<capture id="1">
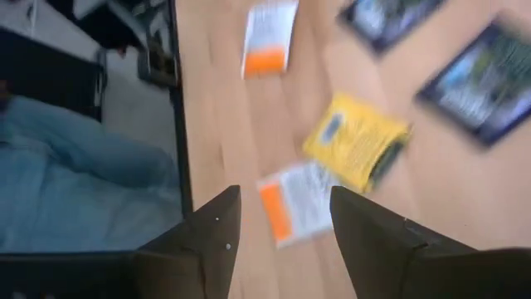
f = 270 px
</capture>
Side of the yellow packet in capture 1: right.
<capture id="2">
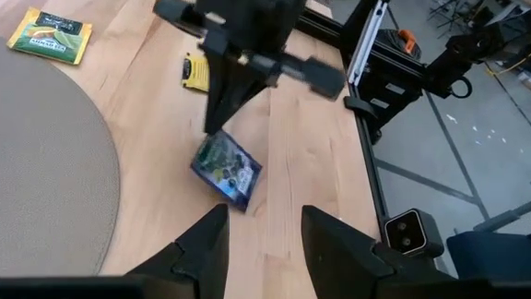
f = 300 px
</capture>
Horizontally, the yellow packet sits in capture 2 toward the left.
